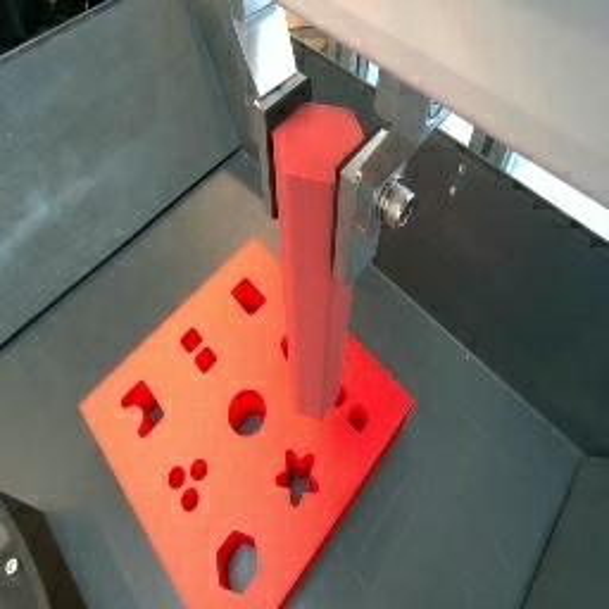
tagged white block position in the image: No tagged white block in view.
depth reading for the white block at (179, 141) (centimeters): Not in view.
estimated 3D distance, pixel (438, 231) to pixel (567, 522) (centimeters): 23.4
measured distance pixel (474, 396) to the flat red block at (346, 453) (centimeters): 17.1
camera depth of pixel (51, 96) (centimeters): 43.7
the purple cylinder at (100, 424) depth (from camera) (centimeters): No purple cylinder in this image.
